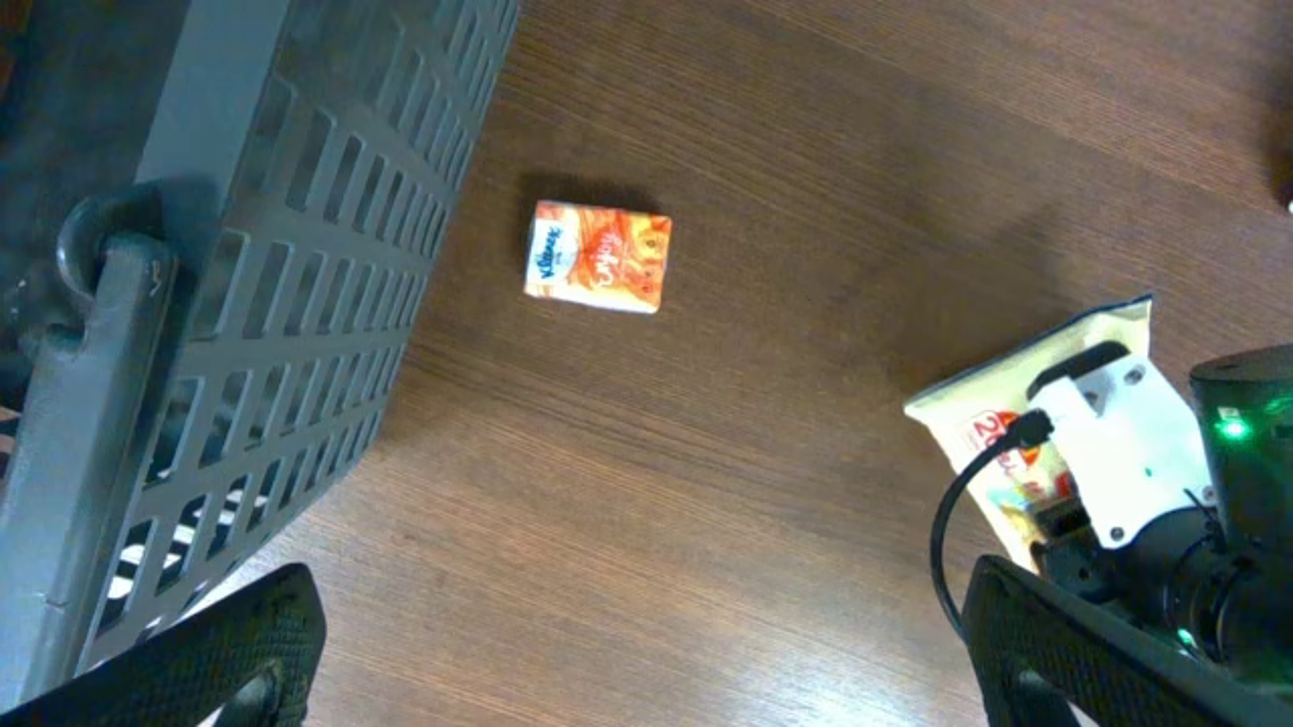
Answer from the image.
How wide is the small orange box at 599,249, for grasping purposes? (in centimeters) 7.4 centimeters.
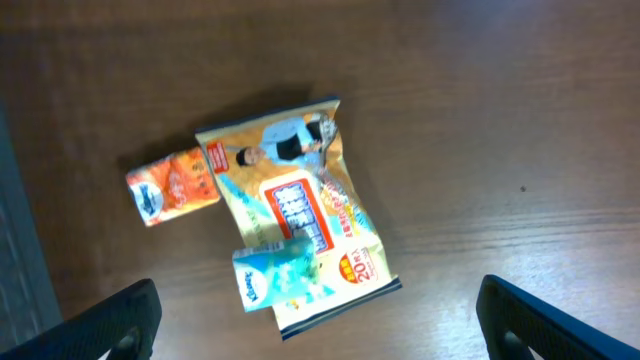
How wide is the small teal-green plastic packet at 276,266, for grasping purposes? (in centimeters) 7.1 centimeters.
